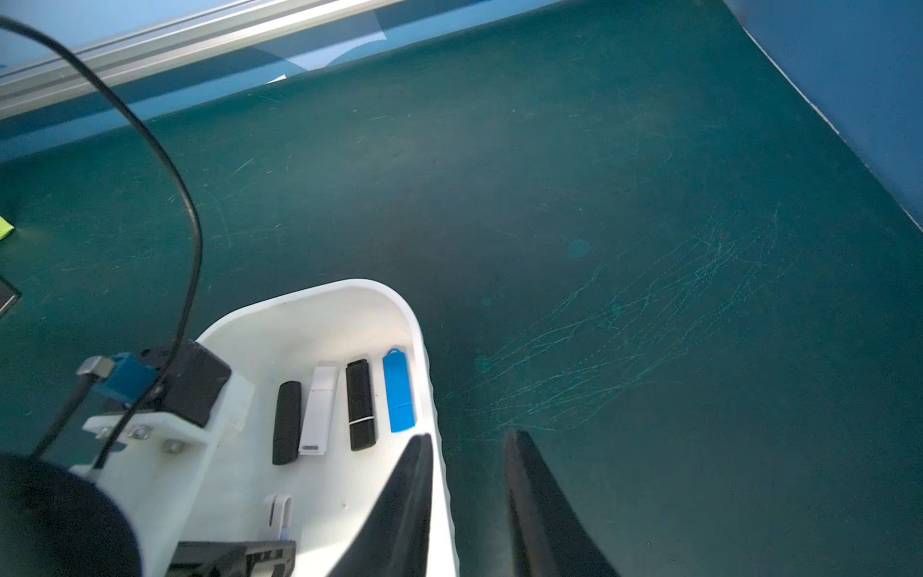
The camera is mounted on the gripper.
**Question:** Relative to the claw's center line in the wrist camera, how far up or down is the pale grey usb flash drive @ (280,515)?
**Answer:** That's 147 millimetres down, gripper frame.

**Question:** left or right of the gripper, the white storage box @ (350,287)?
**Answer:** Hmm, left.

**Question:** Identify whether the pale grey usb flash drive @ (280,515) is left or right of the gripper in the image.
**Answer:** Left!

